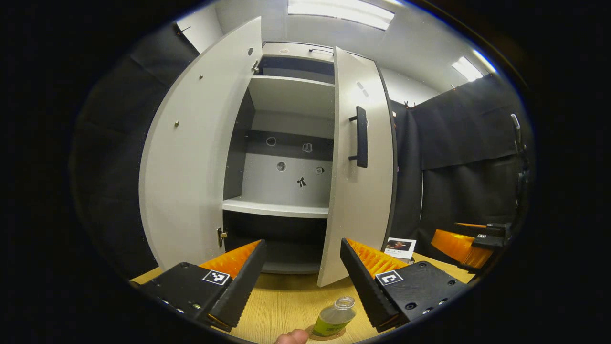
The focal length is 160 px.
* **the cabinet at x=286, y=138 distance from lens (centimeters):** 62
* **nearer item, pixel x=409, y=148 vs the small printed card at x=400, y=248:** small printed card at x=400, y=248
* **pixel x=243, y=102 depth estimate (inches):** 16
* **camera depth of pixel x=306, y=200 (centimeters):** 65
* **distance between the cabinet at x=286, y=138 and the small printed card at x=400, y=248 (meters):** 0.69
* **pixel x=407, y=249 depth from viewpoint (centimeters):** 44
